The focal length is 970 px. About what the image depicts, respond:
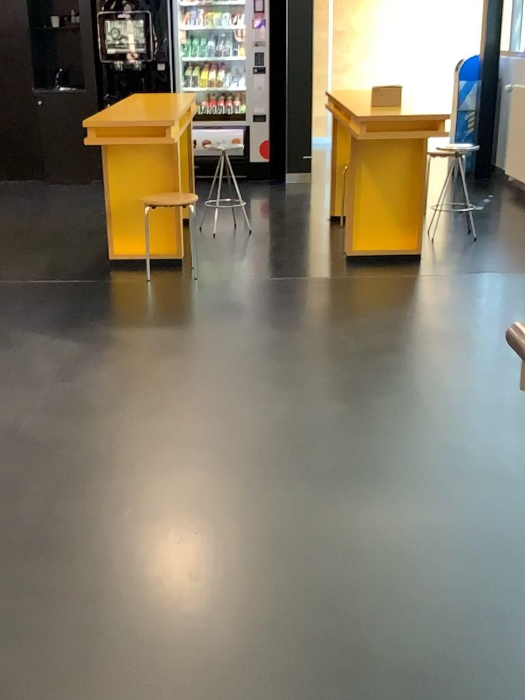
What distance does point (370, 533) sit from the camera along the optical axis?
2.75m

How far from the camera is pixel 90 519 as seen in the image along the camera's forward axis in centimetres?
283

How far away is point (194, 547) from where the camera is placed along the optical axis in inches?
105

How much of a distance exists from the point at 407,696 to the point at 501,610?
1.42ft

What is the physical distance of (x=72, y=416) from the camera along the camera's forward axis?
363cm

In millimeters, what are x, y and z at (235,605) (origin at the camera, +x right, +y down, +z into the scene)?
(-69, 641, 2388)

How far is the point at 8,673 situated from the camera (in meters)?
2.11

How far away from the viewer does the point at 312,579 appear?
2513 millimetres

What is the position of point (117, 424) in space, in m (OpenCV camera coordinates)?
(-0.54, 0.28, 3.54)

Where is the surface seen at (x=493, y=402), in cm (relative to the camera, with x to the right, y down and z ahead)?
(89, 20, 376)

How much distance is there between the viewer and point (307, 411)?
3669 mm

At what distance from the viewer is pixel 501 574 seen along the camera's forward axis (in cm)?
252

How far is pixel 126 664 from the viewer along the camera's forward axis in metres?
2.15
